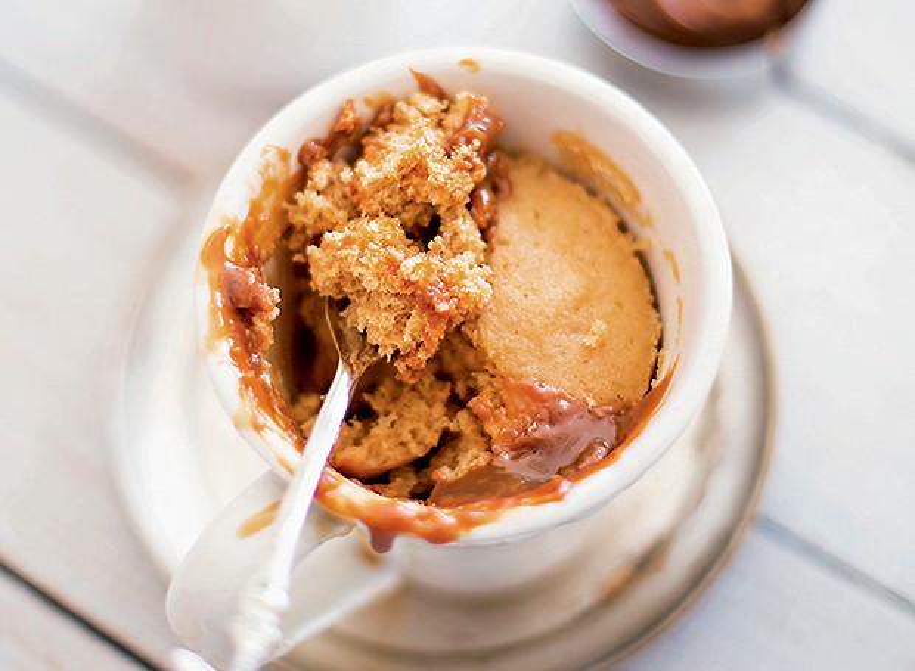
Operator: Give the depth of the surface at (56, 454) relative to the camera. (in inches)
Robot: about 12.2 in
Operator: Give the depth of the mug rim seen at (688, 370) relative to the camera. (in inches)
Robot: about 9.9 in
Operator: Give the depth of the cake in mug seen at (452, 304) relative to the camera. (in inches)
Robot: about 10.3 in
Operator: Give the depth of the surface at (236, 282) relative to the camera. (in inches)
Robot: about 10.2 in
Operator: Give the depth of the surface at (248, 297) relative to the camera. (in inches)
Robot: about 10.2 in
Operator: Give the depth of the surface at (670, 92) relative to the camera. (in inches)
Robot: about 13.1 in
